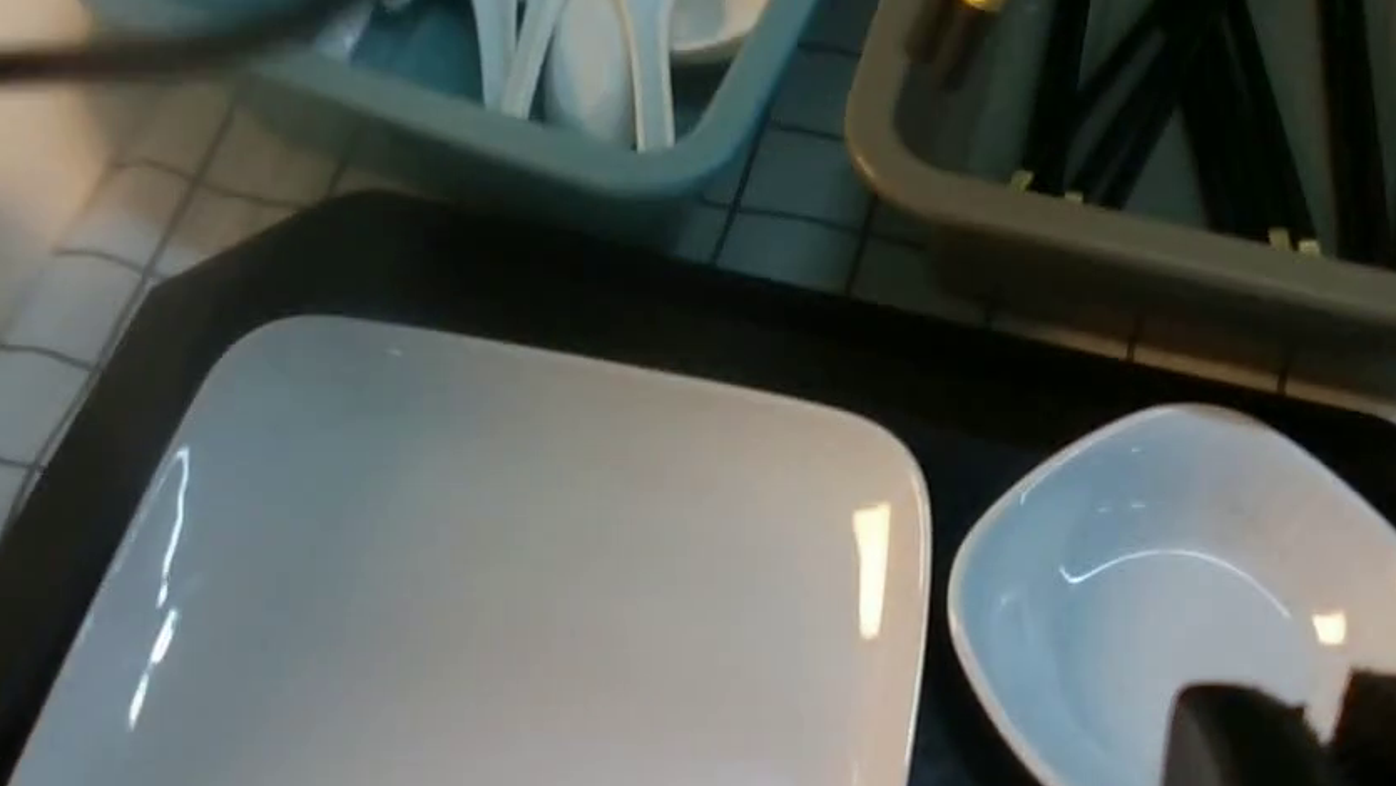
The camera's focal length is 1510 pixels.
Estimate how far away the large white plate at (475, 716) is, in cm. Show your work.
Actual size ≈ 24.8 cm
Edge pixels: (74, 645), (922, 645)
Size in pixels = 922 − 74 = 848 px
Depth = focal length × actual size ÷ size in pixels = 1510 × 24.8 ÷ 848 = 44.2 cm
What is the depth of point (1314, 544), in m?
0.442
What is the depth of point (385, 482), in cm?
47.9
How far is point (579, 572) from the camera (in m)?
0.462
